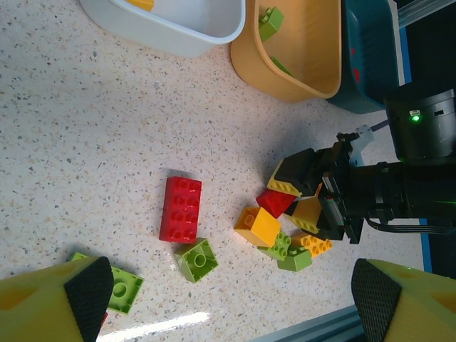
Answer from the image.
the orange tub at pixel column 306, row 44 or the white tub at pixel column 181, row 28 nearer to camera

the white tub

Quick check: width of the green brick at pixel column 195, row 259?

3.7cm

